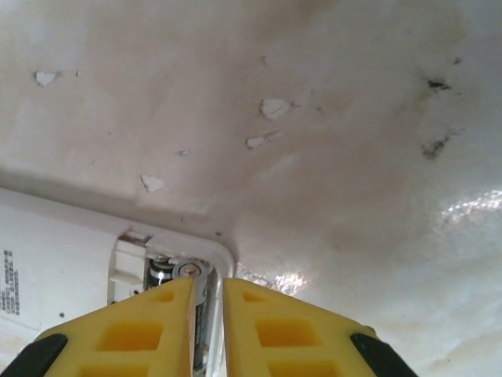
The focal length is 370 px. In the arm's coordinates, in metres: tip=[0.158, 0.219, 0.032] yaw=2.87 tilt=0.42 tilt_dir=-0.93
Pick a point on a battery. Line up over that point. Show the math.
Battery: pixel (161, 267)
Going straight down, the gripper lands at: (235, 252)
Offset right in the image ≈ -0.021 m
Offset up in the image ≈ -0.003 m
Image right, in the arm's axes = (cos(yaw), sin(yaw)) = (cos(2.87), sin(2.87)) = (-0.963, 0.268)
Image up, in the arm's axes = (-sin(yaw), cos(yaw)) = (-0.268, -0.963)
Move = offset right × image right + offset up × image up = -0.021 × (-0.963, 0.268) + (-0.003) × (-0.268, -0.963) = (0.021, -0.003) m
Target = tip + move = (0.158, 0.219) + (0.021, -0.003) = (0.179, 0.216) m
Distance to move = √(0.021² + (-0.003)²) = 0.021 m
Lined up already (within 0.02 m)? 0.021 ≥ 0.02, so no
